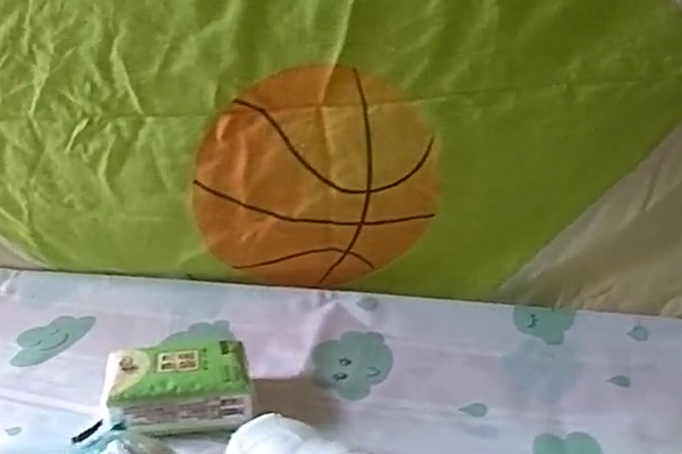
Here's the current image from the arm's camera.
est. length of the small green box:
68 mm
